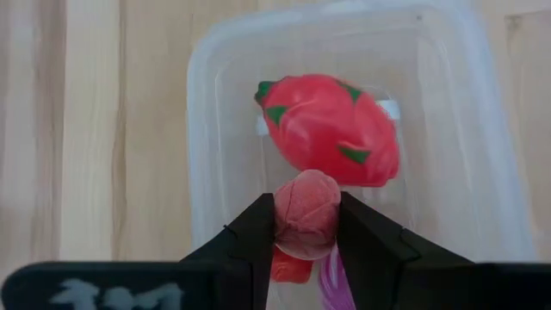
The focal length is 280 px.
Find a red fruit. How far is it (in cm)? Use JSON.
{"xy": [330, 125], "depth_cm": 11.5}
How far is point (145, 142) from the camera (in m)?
0.18
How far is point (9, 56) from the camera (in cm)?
20.1
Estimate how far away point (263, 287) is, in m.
0.08
